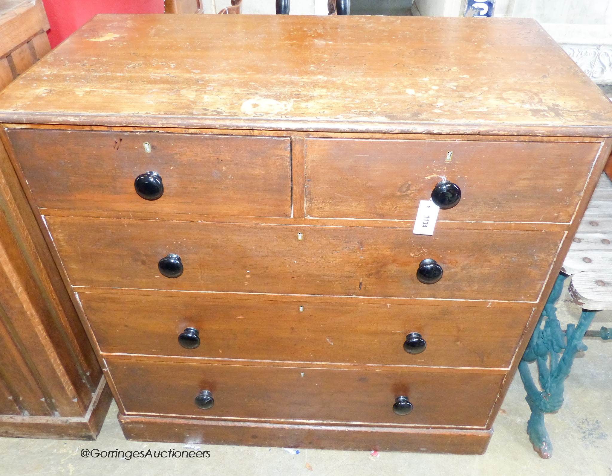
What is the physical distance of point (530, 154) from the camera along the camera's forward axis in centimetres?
96

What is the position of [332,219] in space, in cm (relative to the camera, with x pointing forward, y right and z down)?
(108, 6, -4)

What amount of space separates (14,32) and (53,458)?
1330 mm

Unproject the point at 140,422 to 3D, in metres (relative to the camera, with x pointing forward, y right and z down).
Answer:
(1.61, -0.55, 0.61)

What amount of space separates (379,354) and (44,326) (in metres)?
0.97

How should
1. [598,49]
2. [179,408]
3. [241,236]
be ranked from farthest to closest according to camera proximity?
[598,49], [179,408], [241,236]

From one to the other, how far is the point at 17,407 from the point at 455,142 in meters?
1.61

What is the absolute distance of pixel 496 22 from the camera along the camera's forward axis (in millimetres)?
1392

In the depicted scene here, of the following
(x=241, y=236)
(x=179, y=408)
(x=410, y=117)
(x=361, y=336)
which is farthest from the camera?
(x=179, y=408)

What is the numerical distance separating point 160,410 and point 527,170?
130 centimetres

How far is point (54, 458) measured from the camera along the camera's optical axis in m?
1.63

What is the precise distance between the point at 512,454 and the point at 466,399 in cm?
38

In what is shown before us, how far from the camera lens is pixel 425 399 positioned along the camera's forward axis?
148 cm

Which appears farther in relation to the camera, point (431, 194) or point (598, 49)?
point (598, 49)

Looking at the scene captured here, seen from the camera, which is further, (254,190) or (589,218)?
(589,218)

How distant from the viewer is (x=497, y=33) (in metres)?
1.32

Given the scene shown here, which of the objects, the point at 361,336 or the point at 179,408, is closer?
the point at 361,336

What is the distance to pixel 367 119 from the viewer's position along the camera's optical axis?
3.05ft

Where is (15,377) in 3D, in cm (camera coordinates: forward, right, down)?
(152, -91, 44)

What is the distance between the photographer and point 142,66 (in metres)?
1.13

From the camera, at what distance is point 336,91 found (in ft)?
3.39

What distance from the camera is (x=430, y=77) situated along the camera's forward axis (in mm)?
1097

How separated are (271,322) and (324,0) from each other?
10.2ft
